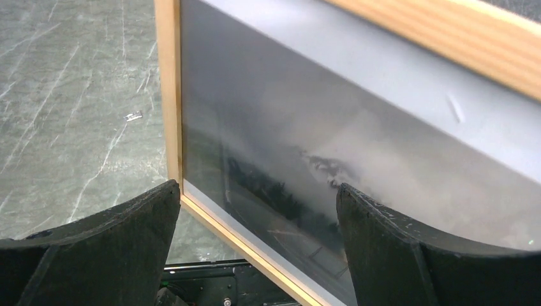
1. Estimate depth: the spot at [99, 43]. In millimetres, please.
Its depth is about 399 mm.
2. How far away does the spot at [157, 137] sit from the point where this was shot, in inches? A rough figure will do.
Depth: 16 in.
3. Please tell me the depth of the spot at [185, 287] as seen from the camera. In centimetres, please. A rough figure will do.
Somewhere near 38 cm.
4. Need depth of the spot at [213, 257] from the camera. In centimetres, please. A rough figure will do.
About 41 cm.
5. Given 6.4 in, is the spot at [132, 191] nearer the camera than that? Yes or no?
No
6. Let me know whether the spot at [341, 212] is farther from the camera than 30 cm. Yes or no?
No
